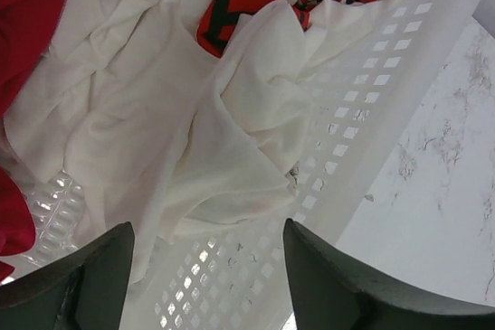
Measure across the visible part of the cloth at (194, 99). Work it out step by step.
Physical size ~ 13.6 cm
Endpoints: (62, 29), (300, 156)
Size in pixels = sqrt((300 - 62)**2 + (156 - 29)**2) = 270 px
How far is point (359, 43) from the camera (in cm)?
19.6
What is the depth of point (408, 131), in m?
0.297
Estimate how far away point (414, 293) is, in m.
0.076
